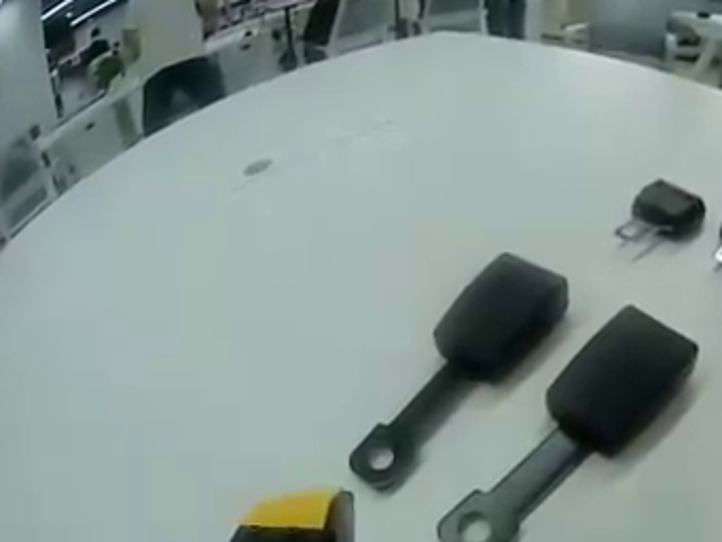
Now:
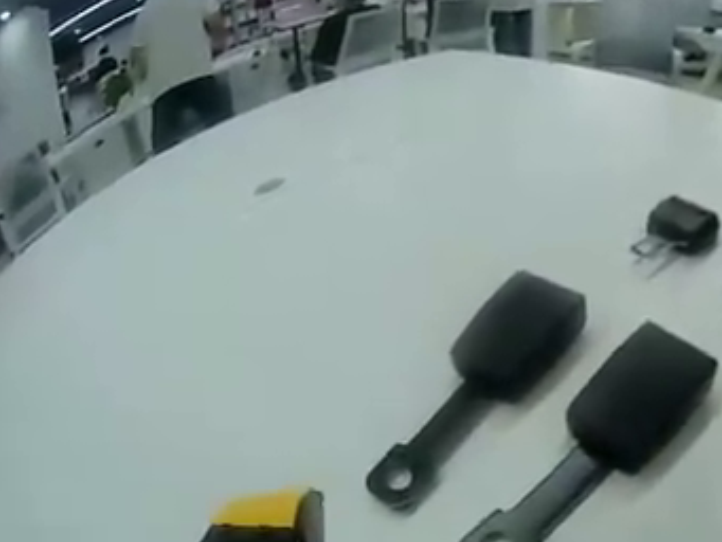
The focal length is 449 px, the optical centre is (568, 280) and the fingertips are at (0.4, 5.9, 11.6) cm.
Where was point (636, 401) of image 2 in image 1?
[615, 385]
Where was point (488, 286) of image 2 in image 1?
[471, 268]
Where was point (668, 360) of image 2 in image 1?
[648, 345]
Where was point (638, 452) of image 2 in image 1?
[617, 434]
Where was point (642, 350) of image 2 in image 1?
[623, 334]
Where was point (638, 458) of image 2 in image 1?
[616, 441]
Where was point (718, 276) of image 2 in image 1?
[703, 261]
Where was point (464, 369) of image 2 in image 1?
[447, 350]
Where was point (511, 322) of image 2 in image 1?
[494, 305]
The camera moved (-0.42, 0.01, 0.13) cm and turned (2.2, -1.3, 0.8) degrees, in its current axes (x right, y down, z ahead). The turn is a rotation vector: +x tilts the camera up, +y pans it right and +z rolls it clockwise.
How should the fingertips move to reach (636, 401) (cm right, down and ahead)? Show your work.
In image 1: (615, 385)
Lens distortion: small
Corrected for the turn = (615, 385) rotated by (-2.2, 1.3, -0.8) degrees = (627, 403)
Disparity in x = 627 - 636 = -9 px, too small to triangulate
Depth by eye ≈ 20.5 cm
Right of the camera ≈ 3.2 cm
Down from the camera ≈ 5.7 cm
Offset = (right, down, depth) - fingertips = (3.2, 5.7, 20.5) - (0.4, 5.9, 11.6) = (2.8, -0.2, 8.9) cm
Between the fingers? no
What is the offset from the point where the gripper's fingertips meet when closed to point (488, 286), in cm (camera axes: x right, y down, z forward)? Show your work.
In image 1: (471, 268)
Lens distortion: small
Corrected for the turn = (471, 268) rotated by (-2.2, 1.3, -0.8) degrees = (482, 287)
Disparity in x = 482 - 488 = -6 px, too small to triangulate
Depth by eye ≈ 29.8 cm
Right of the camera = (x - centre x) × depth / focal length = (488 - 568) × 29.8 / 449 = -5.3 cm
Down from the camera = (y - centre y) × depth / focal length = (286 - 280) × 29.8 / 449 = 0.4 cm
Offset = (right, down, depth) - fingertips = (-5.3, 0.4, 29.8) - (0.4, 5.9, 11.6) = (-5.7, -5.5, 18.2) cm
Between the fingers? no
